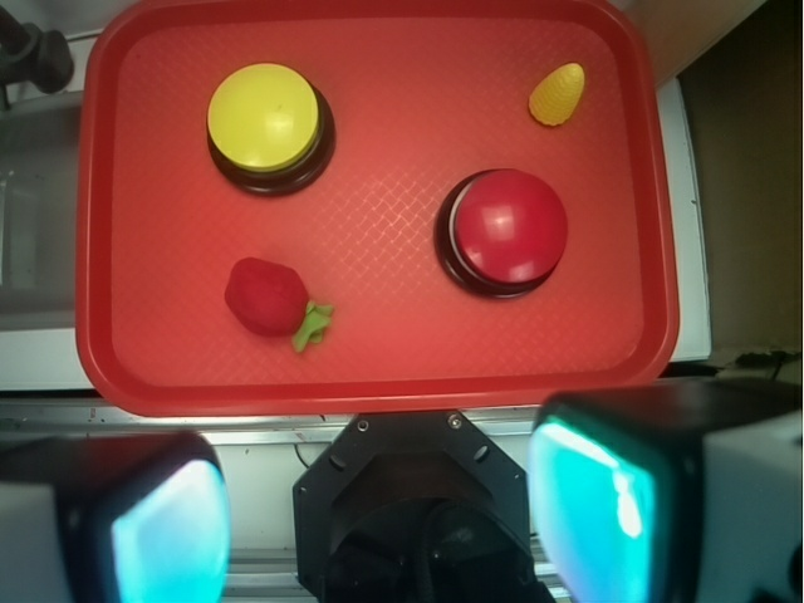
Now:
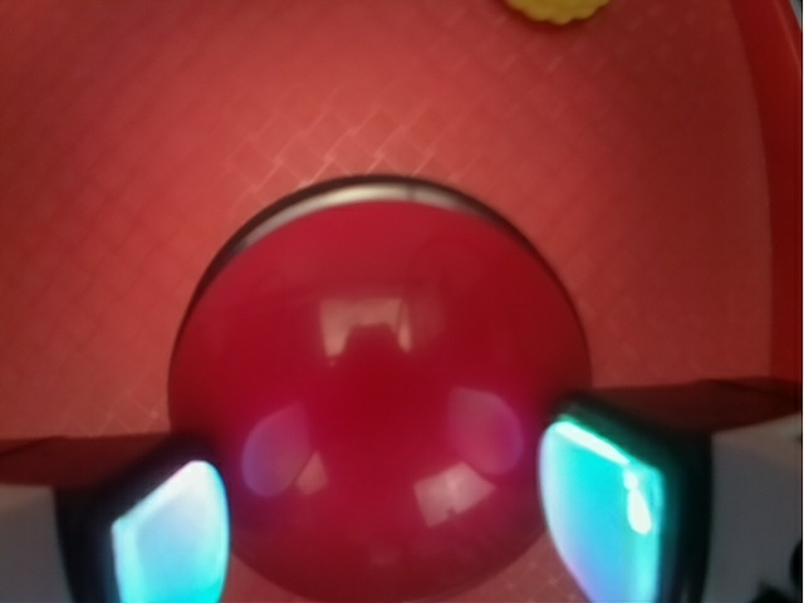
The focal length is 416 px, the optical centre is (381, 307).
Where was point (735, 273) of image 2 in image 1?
[619, 208]
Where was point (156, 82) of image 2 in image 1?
[421, 138]
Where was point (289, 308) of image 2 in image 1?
[491, 193]
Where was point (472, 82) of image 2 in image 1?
[524, 143]
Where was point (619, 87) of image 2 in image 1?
[574, 145]
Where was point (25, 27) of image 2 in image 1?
[367, 111]
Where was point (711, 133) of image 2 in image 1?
[608, 160]
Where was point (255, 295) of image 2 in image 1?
[483, 190]
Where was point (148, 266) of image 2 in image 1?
[418, 198]
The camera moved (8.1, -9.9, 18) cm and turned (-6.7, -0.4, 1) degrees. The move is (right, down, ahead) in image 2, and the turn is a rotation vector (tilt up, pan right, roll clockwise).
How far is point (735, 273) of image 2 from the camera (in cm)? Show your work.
In image 1: (619, 208)
Lens distortion: too large to triangulate
Estimated depth ≈ 10.1 cm
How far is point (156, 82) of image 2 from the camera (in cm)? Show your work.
In image 1: (421, 138)
Lens distortion: too large to triangulate
Estimated depth ≈ 9.4 cm
